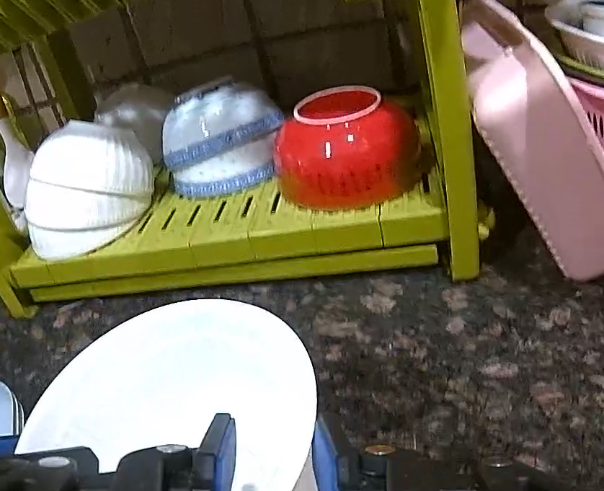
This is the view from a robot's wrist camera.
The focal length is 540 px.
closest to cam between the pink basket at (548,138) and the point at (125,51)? The pink basket at (548,138) is closer.
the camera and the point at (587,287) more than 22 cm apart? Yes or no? Yes.
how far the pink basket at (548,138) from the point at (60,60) Somewhere around 52.5 cm.
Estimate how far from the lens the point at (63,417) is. Somewhere near 19.0 cm.
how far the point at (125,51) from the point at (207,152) It comes to 27.2 cm.
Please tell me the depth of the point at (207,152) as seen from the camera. That's 45.7 cm.
